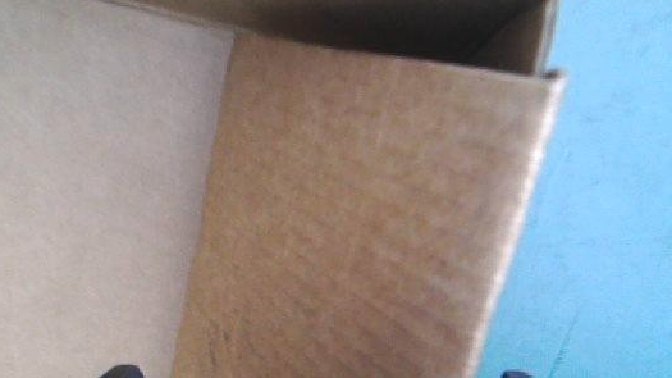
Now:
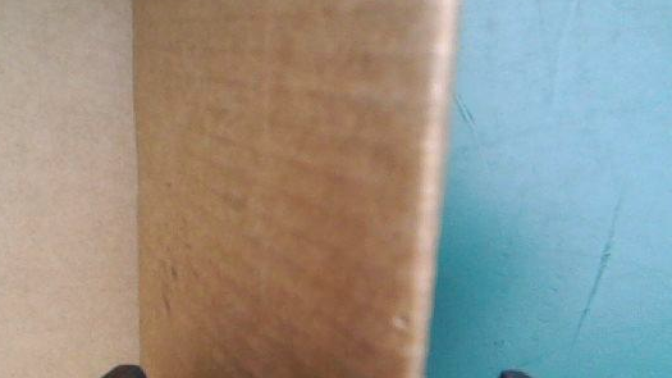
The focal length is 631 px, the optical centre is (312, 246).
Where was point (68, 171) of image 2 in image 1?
[117, 215]
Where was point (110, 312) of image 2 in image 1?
[132, 341]
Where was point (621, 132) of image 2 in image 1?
[587, 261]
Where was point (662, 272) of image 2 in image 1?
[602, 377]
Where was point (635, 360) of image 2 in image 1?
out of view
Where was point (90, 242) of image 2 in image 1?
[125, 279]
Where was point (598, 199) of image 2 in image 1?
[561, 311]
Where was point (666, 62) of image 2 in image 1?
[630, 212]
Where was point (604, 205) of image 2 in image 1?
[565, 317]
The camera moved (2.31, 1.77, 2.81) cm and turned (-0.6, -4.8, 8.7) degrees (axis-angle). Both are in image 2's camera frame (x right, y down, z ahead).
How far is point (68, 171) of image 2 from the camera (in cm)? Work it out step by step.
Same point in image 1: (117, 215)
Lens distortion: small
Without the rotation = (117, 215) rotated by (0.6, 4.8, -8.7) degrees = (170, 234)
Disparity in x = 170 - 68 = 102 px
Pixels from centre = 170 - 312 = -142 px
Depth = (focal length × move right - pixels from centre × move ahead) / disparity = (631 × 2.31 - (-142) × 2.81) / 102 = (1457.61 - (-399.02)) / 102 = 1856.63 / 102 = 18.2 cm
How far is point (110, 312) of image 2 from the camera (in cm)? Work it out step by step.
Same point in image 1: (132, 341)
Lens distortion: small
Without the rotation = (132, 341) rotated by (0.6, 4.8, -8.7) degrees = (203, 354)
Disparity in x = 203 - 110 = 93 px
Pixels from centre = 203 - 312 = -109 px
Depth = (focal length × move right - pixels from centre × move ahead) / disparity = (631 × 2.31 - (-109) × 2.81) / 93 = (1457.61 - (-306.29)) / 93 = 1763.9 / 93 = 19.0 cm
